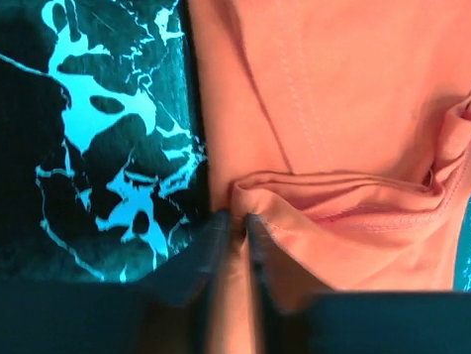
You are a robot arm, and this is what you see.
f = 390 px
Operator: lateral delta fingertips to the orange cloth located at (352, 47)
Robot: 4.4 centimeters to the right
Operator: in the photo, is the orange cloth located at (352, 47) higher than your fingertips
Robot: yes
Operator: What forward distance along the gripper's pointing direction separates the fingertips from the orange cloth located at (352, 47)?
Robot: 4.8 centimeters
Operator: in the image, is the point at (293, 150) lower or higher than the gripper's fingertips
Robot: higher
